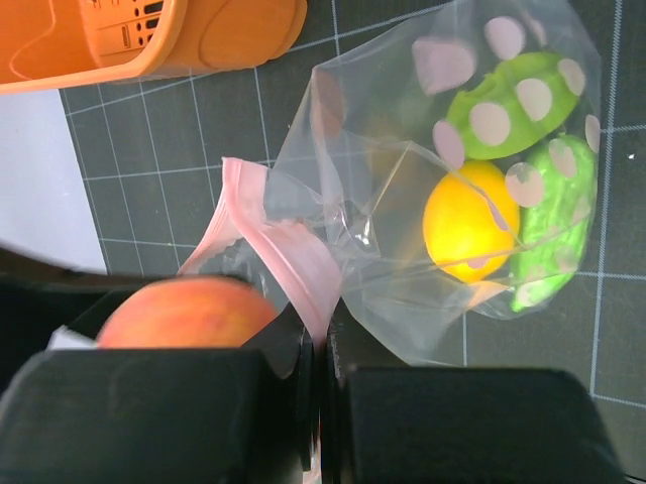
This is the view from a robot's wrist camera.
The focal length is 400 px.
what's the real distance the pink-red zipper seen at x=288, y=257 to the yellow-orange fruit seen at x=469, y=225
=> 19.7 cm
Depth reading at the yellow-orange fruit seen at x=469, y=225?
=> 27.5 cm
Find the distance between the pink-red zipper seen at x=288, y=257 and the camera.
=> 11.3 cm
Is point x=4, y=331 at less than 7.4 cm from the camera?
=> nope
Straight-line distance, point x=612, y=431 to point x=436, y=22?
=> 36.9 cm
How far away does point x=229, y=62 sit from the point where this was shot?
=> 34.5 cm
